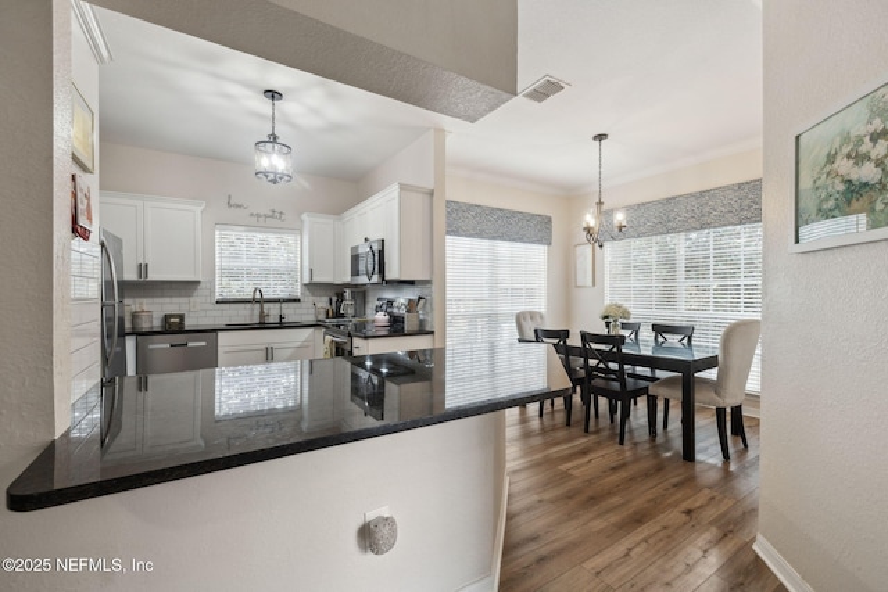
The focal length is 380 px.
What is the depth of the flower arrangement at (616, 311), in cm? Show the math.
Endpoints: (601, 312), (631, 314)
Physical size ≈ 29.7 cm
Apparent size = √((631 − 601)² + (314 − 312)²) = 30 px
Depth = focal length × physical size / apparent size = 380 × 29.7 / 30 = 376.2 cm
